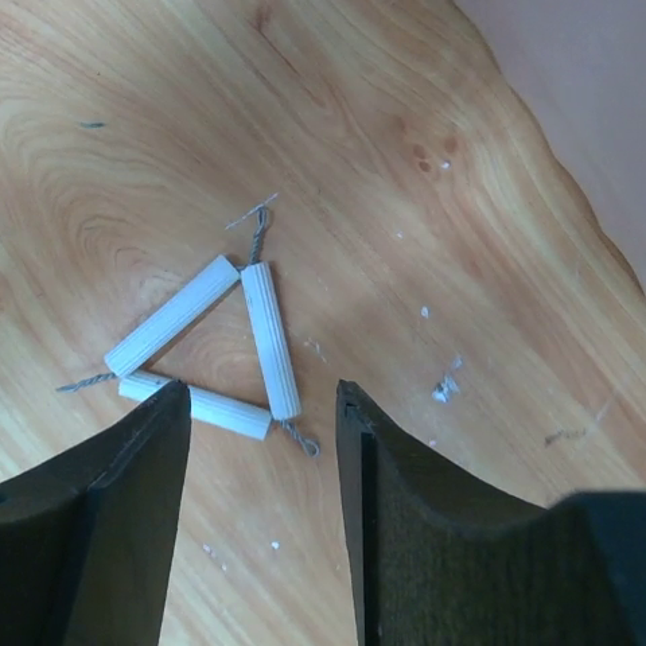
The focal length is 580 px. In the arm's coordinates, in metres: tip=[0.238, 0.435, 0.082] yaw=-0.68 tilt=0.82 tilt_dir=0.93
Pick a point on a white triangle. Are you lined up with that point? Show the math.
White triangle: at (271, 343)
Spot straight below the gripper: (275, 368)
Gap right in the image ≈ -0.001 m
Gap up in the image ≈ 0.008 m
Image right, in the arm's axes = (cos(yaw), sin(yaw)) = (cos(-0.68), sin(-0.68)) = (0.778, -0.629)
Image up, in the arm's axes = (-sin(yaw), cos(yaw)) = (0.629, 0.778)
Move = gap right * image right + gap up * image up = -0.001 * (0.778, -0.629) + 0.008 * (0.629, 0.778) = (0.004, 0.007) m
Target = tip + move = (0.238, 0.435) + (0.004, 0.007) = (0.242, 0.442) m
Distance to move = sqrt(0.004^2 + 0.007^2) = 0.008 m
Lined up (within 0.02 m)? 0.008 < 0.02, so yes
